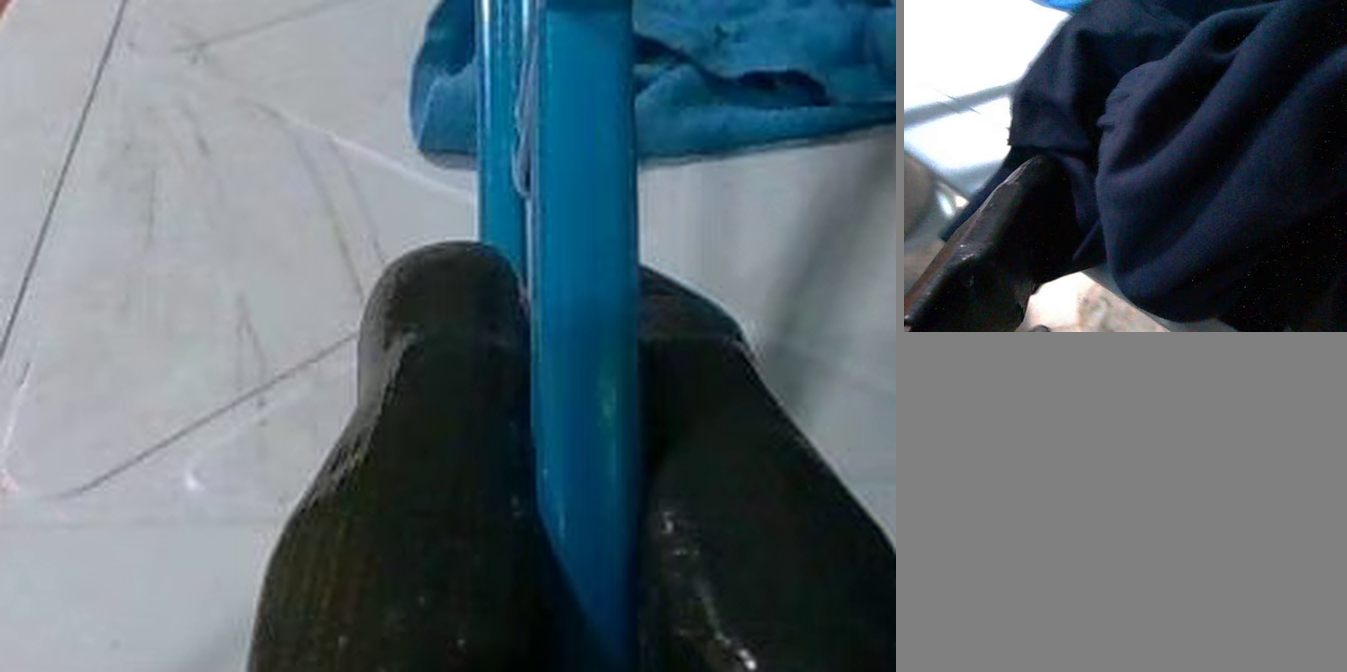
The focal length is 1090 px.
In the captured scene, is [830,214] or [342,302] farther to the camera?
[830,214]

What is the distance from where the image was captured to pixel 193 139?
0.800 feet

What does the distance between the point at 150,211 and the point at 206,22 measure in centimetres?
9.5

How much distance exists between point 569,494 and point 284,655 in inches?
0.72

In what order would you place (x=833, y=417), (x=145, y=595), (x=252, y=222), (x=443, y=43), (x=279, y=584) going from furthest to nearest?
(x=443, y=43), (x=252, y=222), (x=833, y=417), (x=145, y=595), (x=279, y=584)

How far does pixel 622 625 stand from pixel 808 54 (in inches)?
9.52

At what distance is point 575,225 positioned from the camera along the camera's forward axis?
0.067 meters

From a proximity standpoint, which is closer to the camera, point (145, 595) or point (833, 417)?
point (145, 595)

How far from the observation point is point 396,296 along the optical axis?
86 mm

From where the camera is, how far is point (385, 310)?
8.6cm

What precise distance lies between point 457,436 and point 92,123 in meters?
0.204

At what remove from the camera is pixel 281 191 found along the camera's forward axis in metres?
0.230

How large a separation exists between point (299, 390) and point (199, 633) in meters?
0.048

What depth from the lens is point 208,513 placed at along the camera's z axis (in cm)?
16.4

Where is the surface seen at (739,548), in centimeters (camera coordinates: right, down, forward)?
(1.6, 1.2, 6.1)

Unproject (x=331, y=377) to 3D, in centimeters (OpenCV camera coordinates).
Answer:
(-2.0, 0.7, 18.7)

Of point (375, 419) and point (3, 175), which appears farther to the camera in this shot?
point (3, 175)

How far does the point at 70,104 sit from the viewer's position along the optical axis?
25.0 cm

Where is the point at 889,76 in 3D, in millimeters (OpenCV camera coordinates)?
(114, -67, 270)

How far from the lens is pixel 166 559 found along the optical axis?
15.7 cm

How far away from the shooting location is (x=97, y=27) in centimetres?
28.3

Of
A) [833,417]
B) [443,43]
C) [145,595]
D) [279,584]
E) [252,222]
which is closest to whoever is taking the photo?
[279,584]

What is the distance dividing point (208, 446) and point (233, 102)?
114 millimetres
